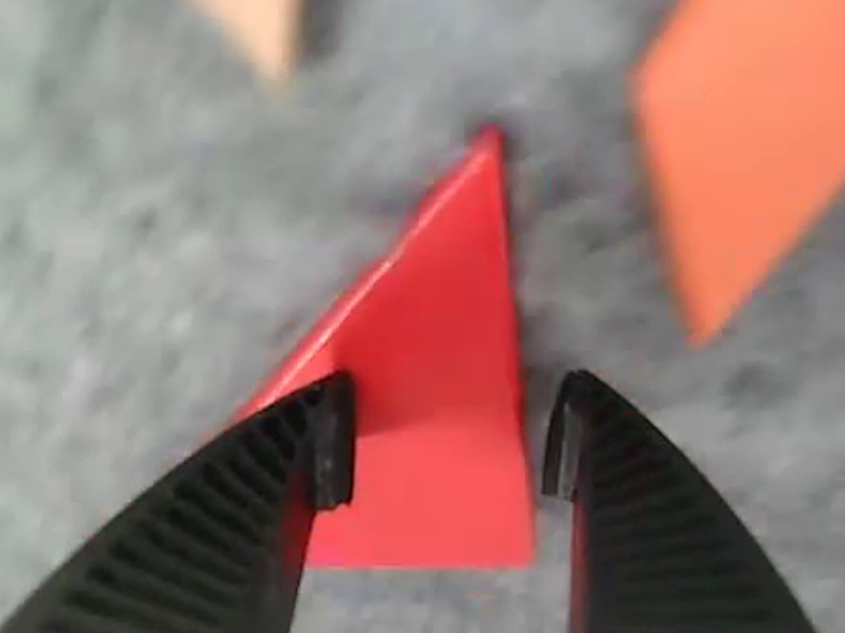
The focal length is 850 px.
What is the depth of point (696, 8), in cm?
8.9
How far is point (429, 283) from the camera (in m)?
0.11
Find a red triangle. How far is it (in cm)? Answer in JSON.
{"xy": [423, 330], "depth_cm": 11.7}
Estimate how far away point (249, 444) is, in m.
0.11
